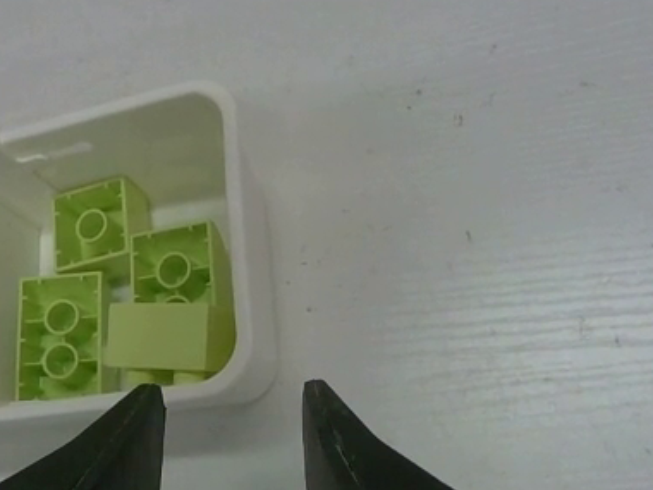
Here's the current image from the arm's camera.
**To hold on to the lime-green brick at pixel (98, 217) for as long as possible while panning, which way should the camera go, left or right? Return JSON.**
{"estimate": "left"}

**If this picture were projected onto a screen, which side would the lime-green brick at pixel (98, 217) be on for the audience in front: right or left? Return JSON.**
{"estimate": "left"}

